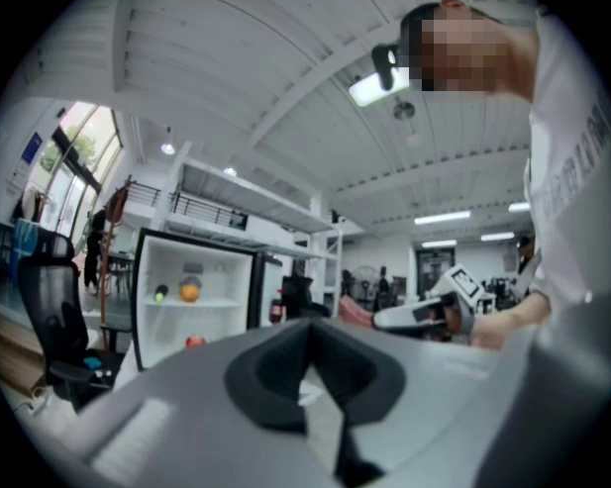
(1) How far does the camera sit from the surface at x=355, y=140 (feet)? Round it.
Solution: approx. 19 ft
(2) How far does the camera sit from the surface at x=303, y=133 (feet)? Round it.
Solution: approx. 19 ft
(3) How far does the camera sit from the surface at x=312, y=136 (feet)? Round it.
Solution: approx. 19 ft
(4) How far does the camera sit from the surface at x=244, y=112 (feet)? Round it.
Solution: approx. 15 ft
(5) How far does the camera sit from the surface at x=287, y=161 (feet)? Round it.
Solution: approx. 24 ft
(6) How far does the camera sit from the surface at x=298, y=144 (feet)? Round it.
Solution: approx. 21 ft
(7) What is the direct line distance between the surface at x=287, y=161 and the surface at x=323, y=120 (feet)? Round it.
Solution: approx. 10 ft
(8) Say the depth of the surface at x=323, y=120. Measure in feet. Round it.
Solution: approx. 16 ft
